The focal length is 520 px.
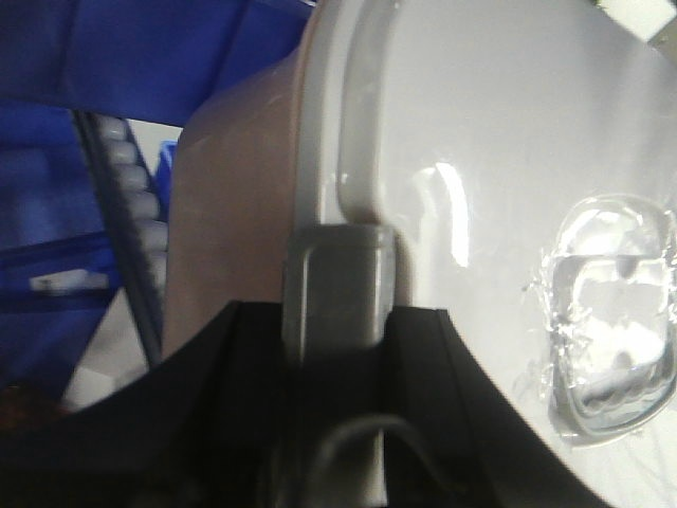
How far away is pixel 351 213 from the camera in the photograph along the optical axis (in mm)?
116

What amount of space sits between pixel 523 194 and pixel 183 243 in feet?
0.345

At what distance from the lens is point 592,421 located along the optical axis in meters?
0.165

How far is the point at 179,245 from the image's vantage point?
17.4cm

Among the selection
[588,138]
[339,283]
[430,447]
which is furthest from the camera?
[588,138]

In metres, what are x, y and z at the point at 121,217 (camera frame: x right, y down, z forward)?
(-0.184, -0.014, 0.475)

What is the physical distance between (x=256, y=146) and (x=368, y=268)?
1.94 inches

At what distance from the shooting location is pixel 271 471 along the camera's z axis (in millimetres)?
77

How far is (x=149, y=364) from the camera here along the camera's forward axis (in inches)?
17.06

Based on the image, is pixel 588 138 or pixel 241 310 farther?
pixel 588 138

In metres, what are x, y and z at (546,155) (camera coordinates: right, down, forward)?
(0.061, -0.022, 0.144)

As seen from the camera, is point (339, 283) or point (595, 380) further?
point (595, 380)

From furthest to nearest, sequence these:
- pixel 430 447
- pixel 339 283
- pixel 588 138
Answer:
1. pixel 588 138
2. pixel 339 283
3. pixel 430 447

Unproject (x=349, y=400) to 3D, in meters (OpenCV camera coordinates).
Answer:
(0.005, 0.032, 0.100)

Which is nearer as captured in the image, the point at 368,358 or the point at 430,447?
the point at 430,447

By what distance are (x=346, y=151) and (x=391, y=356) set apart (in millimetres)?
45

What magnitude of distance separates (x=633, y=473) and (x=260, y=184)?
0.162 m

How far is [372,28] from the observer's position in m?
0.112

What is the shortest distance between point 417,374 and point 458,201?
5.6cm

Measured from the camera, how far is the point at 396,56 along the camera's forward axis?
0.114 m

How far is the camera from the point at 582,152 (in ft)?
0.504

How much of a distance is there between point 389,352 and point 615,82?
119mm

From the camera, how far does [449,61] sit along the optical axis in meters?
0.122
